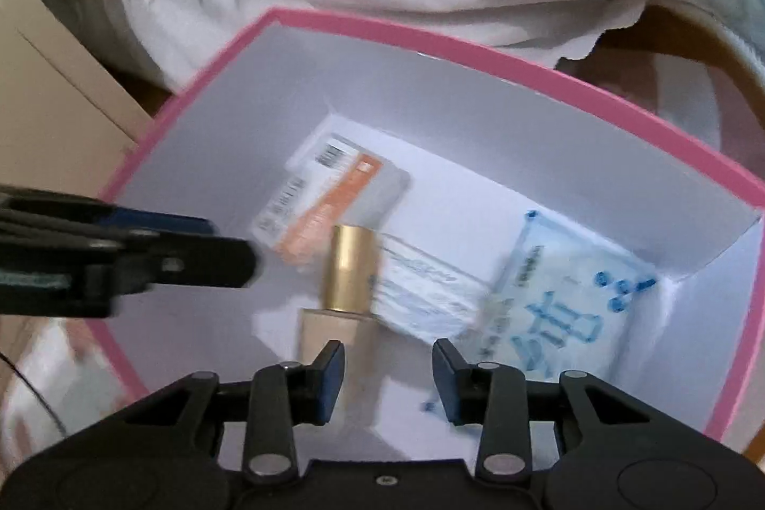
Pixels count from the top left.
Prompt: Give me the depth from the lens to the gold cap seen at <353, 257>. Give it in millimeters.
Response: Around 199 millimeters.

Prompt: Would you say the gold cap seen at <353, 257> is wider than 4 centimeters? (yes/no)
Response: No

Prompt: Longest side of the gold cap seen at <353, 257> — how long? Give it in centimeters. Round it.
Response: Maybe 4 centimeters.

